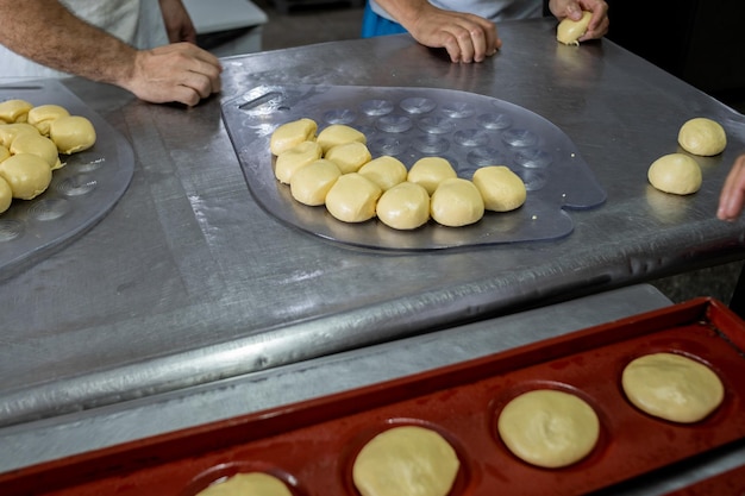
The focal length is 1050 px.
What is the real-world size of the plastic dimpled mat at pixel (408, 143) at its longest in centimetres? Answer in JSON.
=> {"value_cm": 44}
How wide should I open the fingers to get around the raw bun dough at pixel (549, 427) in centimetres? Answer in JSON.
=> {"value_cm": 8}
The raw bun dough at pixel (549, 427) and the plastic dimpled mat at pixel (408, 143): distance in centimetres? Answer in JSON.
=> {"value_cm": 45}
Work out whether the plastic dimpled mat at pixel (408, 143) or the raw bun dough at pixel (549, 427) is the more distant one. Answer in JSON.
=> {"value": "plastic dimpled mat"}
